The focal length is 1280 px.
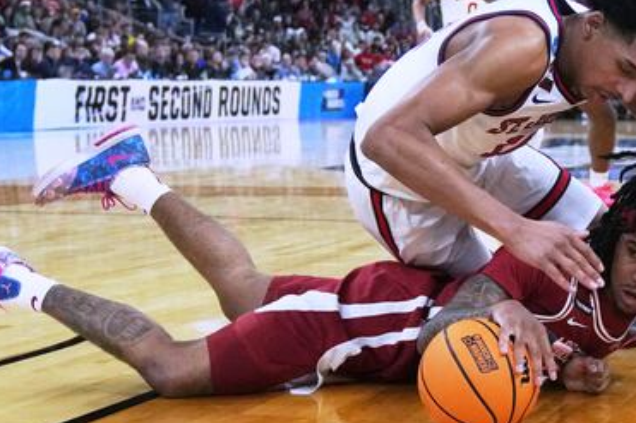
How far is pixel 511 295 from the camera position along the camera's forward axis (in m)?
3.60

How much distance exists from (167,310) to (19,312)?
60 cm

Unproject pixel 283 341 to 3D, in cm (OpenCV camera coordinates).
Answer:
(-10, 38, 379)

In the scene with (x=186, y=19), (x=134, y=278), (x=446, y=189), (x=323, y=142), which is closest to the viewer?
(x=446, y=189)

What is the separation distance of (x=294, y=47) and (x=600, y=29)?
23253mm

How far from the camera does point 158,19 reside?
977 inches

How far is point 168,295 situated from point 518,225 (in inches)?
104

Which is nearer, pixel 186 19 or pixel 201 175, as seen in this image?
pixel 201 175

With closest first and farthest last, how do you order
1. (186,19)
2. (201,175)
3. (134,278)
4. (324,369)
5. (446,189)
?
(446,189) < (324,369) < (134,278) < (201,175) < (186,19)

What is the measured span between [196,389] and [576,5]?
157 centimetres

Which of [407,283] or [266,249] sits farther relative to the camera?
[266,249]

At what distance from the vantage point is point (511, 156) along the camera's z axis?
4.39m

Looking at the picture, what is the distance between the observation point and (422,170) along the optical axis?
3244 millimetres

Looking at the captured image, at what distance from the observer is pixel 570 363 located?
149 inches

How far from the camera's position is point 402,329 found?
12.5ft

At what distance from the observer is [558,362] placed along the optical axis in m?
3.81

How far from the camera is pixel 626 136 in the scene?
16.8m

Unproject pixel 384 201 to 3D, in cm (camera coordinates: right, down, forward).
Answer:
(22, -3, 416)

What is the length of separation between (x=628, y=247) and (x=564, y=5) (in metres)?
0.71

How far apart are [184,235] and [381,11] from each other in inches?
1047

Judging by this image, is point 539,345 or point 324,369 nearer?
point 539,345

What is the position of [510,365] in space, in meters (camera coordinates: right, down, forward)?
(0.49, 0.39, 3.25)

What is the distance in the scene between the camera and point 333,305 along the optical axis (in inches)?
152
